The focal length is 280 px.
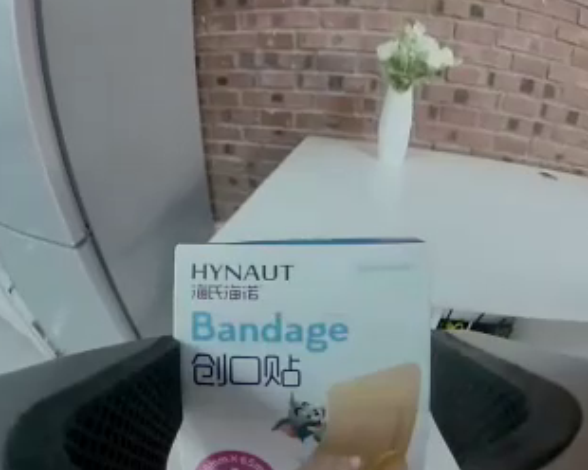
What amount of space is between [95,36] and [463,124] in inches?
36.78

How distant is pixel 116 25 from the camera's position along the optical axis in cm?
44.5

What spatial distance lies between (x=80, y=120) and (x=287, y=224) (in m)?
0.435

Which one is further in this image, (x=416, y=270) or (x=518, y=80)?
(x=518, y=80)

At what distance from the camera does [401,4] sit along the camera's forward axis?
1.897 ft

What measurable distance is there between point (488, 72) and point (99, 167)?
0.991 m

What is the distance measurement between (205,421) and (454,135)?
2.947 feet

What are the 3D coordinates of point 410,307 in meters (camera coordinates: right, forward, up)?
(0.038, 0.090, -0.025)

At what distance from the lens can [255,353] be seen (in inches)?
3.51

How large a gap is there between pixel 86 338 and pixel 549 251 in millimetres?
1142

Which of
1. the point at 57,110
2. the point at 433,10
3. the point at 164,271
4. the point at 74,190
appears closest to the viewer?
the point at 57,110

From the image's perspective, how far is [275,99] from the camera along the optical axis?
0.823 meters

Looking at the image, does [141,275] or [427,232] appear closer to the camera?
[427,232]

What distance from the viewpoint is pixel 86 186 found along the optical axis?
0.496 metres

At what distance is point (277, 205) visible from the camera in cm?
51.2

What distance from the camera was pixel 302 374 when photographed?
8.9 centimetres

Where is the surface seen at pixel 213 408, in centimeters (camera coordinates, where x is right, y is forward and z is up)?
(-2.7, 8.8, -5.8)

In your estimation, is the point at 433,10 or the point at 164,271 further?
the point at 164,271

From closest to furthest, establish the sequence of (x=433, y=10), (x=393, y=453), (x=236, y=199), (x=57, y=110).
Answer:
(x=393, y=453) < (x=57, y=110) < (x=433, y=10) < (x=236, y=199)

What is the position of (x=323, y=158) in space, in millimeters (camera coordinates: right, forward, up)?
(74, 704, 195)

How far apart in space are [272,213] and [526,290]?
1.339 feet

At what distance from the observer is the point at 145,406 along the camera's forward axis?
6.9 centimetres

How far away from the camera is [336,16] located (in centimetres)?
63.9
